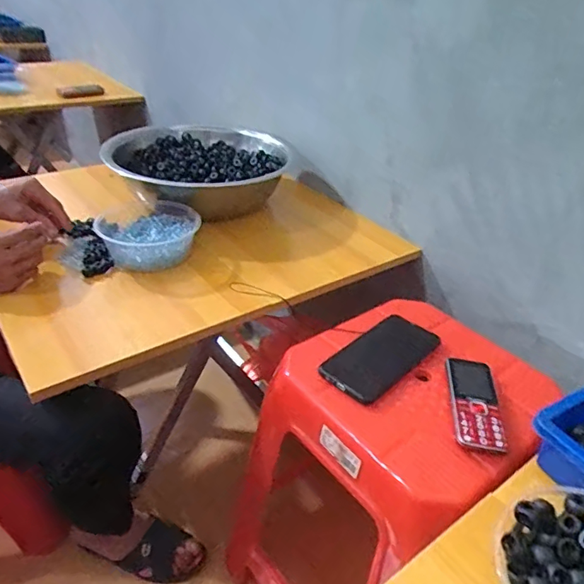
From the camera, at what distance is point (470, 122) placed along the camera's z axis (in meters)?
0.697

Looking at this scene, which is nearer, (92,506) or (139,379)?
(92,506)

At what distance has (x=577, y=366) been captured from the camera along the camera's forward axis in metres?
0.651

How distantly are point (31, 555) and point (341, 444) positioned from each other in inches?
25.87

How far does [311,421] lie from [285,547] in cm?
55.3

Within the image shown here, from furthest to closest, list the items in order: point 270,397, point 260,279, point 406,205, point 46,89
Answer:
point 46,89
point 406,205
point 260,279
point 270,397

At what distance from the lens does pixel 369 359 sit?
2.038 ft

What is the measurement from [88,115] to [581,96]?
7.960 feet

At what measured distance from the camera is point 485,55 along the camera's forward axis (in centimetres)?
65.1

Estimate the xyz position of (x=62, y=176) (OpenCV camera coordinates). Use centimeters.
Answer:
(-44.6, -22.3, 97.4)

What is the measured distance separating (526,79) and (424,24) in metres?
0.192

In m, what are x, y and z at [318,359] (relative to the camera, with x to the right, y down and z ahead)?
(0.032, 0.082, 0.613)

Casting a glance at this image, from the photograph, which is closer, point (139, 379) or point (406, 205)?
point (406, 205)

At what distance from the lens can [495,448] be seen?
509mm

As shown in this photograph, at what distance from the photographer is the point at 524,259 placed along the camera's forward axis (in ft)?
2.235

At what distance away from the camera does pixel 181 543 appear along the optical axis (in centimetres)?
87.7

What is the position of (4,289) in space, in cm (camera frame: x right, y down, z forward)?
(-39.8, -0.3, 69.4)

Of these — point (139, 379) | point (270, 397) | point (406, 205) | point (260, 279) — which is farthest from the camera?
point (139, 379)

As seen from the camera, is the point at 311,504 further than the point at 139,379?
No

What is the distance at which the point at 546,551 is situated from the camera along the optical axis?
0.341 meters

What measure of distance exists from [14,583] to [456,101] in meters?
1.051

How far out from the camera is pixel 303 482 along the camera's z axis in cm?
101.2

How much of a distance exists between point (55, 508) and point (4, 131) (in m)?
1.334
